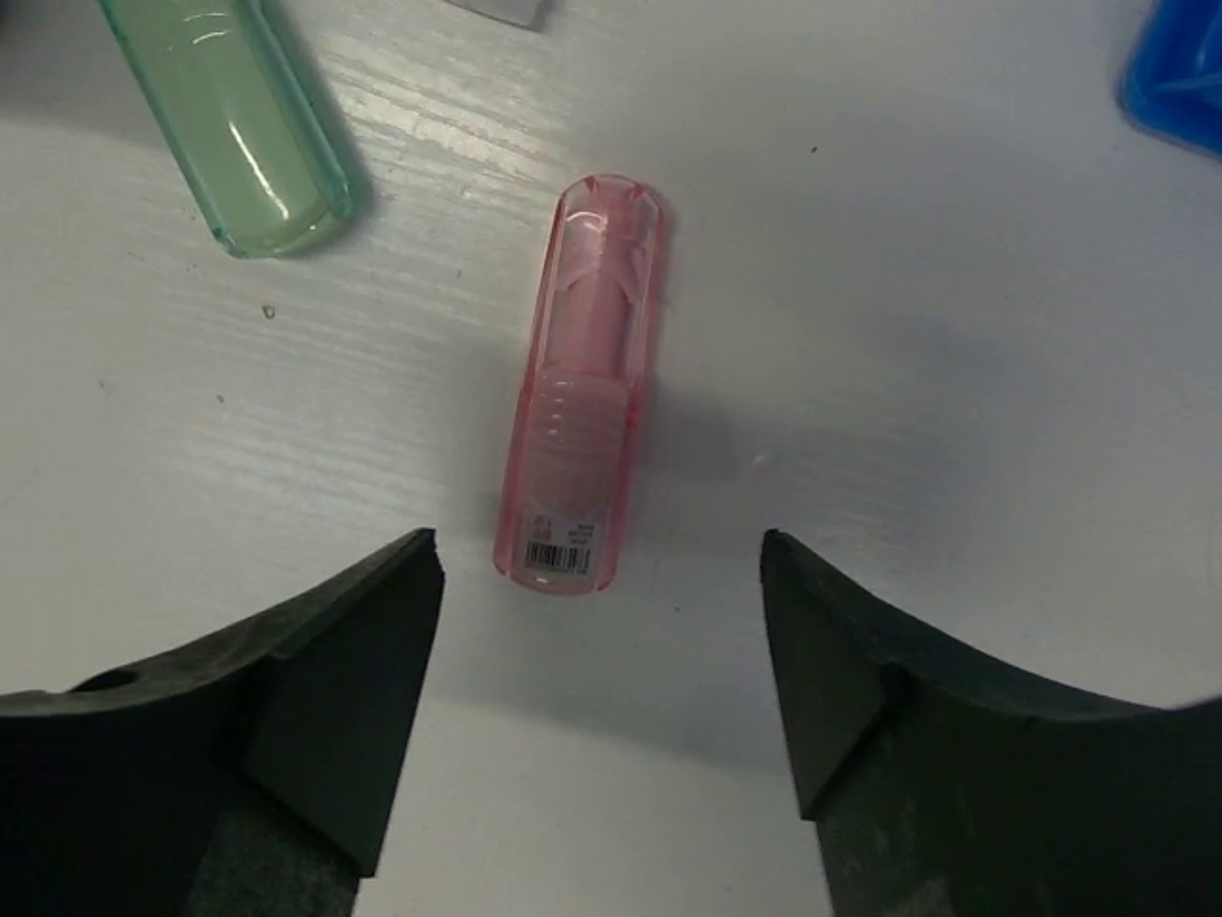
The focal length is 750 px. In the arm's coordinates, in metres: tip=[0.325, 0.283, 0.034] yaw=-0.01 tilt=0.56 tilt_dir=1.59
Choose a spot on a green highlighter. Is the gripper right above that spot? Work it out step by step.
Green highlighter: pixel (239, 134)
Where the gripper would land: (600, 535)
Gap right in the picture ≈ -0.062 m
Gap up in the picture ≈ 0.076 m
Picture right, in the arm's axes = (cos(yaw), sin(yaw)) = (cos(-0.01), sin(-0.01)) = (1.000, -0.010)
Picture up, in the arm's axes = (-sin(yaw), cos(yaw)) = (0.010, 1.000)
Move = gap right × picture right + gap up × picture up = -0.062 × (1.000, -0.010) + 0.076 × (0.010, 1.000) = (-0.061, 0.077) m
New position = tip + move = (0.325, 0.283) + (-0.061, 0.077) = (0.264, 0.360) m
Distance to move = √((-0.061)² + 0.077²) = 0.098 m
Lined up (within 0.02 m)? 0.098 ≥ 0.02, so no
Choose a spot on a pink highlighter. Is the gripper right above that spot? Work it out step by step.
Pink highlighter: pixel (589, 411)
Where the gripper would land: (600, 535)
Gap right in the picture ≈ -0.001 m
Gap up in the picture ≈ 0.026 m
Picture right, in the arm's axes = (cos(yaw), sin(yaw)) = (cos(-0.01), sin(-0.01)) = (1.000, -0.010)
Picture up, in the arm's axes = (-sin(yaw), cos(yaw)) = (0.010, 1.000)
Move = gap right × picture right + gap up × picture up = -0.001 × (1.000, -0.010) + 0.026 × (0.010, 1.000) = (-0.001, 0.026) m
New position = tip + move = (0.325, 0.283) + (-0.001, 0.026) = (0.324, 0.309) m
Distance to move = √((-0.001)² + 0.026²) = 0.026 m
Lined up (within 0.02 m)? 0.026 ≥ 0.02, so no
